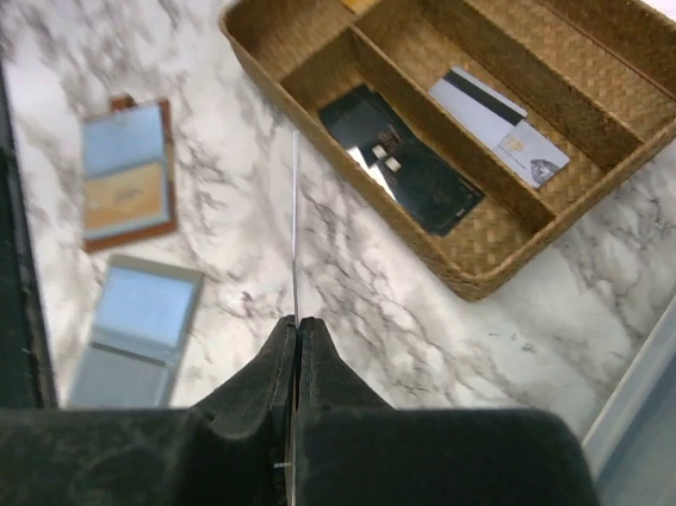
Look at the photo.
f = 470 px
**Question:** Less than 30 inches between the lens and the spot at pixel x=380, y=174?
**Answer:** Yes

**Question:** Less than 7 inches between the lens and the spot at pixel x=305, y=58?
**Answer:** No

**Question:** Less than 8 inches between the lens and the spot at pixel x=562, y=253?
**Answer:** No

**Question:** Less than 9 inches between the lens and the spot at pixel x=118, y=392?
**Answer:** No

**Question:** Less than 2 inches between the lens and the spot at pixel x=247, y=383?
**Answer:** No

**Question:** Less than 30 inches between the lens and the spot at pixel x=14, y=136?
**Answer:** Yes

